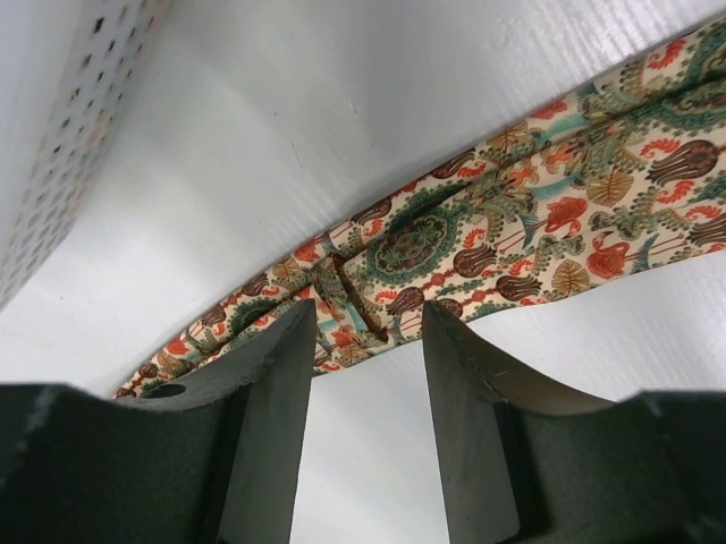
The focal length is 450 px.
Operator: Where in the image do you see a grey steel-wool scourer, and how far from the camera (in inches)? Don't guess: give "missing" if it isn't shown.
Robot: missing
